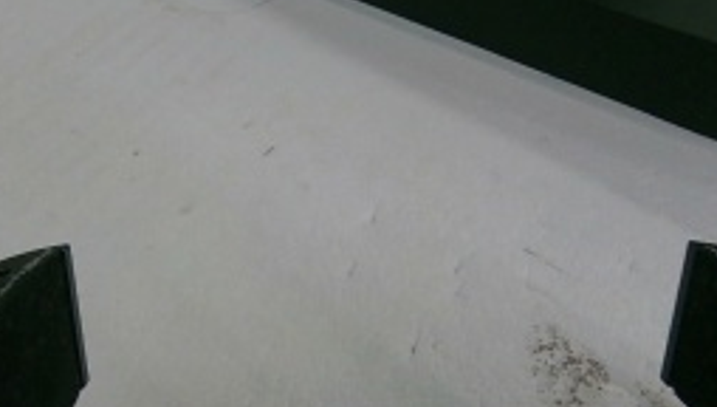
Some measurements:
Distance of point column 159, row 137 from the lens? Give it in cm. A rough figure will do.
20 cm

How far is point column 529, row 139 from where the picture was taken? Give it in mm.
195 mm

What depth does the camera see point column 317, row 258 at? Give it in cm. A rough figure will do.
17 cm

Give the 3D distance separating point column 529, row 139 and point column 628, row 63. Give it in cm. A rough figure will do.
4 cm

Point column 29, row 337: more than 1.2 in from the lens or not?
Yes

